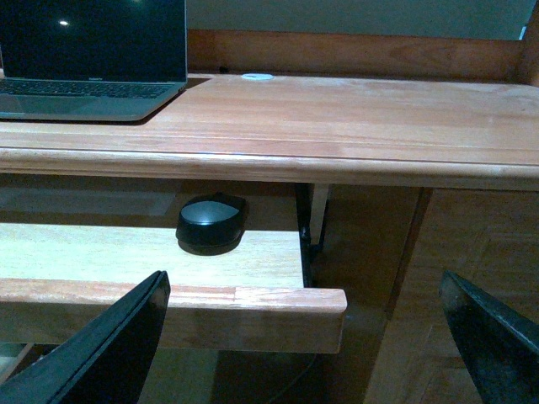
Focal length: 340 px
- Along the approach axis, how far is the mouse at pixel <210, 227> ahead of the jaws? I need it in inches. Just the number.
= 6.7
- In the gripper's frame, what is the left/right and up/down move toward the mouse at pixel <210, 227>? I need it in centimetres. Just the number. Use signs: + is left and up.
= (6.0, -9.5)
